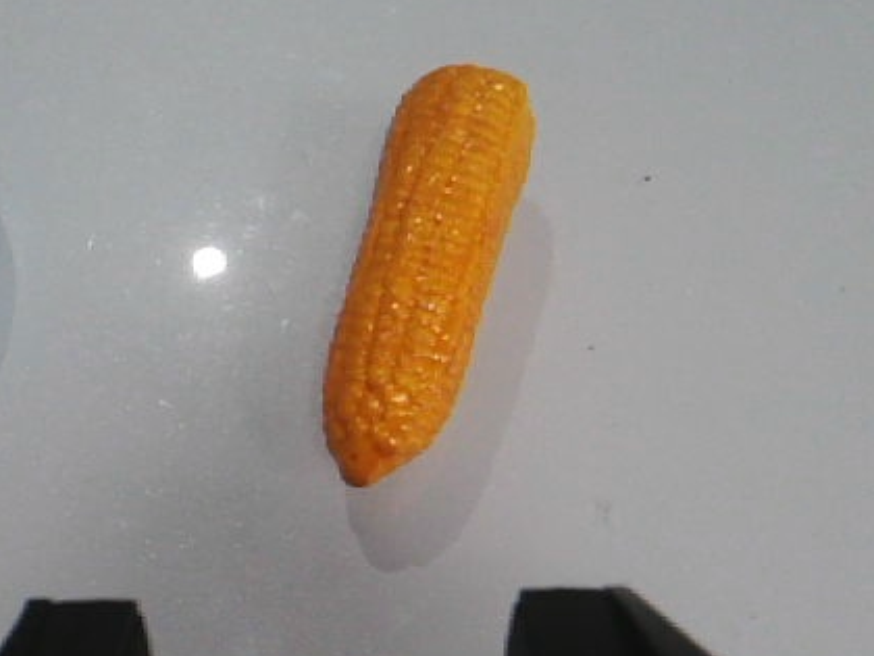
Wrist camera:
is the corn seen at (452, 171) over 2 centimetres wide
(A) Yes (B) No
(A)
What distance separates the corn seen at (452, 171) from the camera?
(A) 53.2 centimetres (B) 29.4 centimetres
(B)
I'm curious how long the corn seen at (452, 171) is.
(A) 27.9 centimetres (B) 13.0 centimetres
(B)
